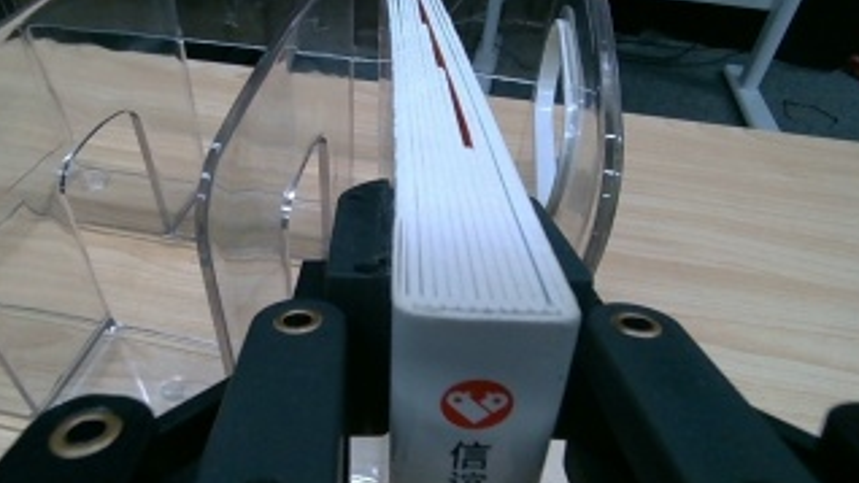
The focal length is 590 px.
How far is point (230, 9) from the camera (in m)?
0.24
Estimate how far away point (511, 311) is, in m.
0.07
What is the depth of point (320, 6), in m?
0.19
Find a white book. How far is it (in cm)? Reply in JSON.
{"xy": [487, 314], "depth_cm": 6.5}
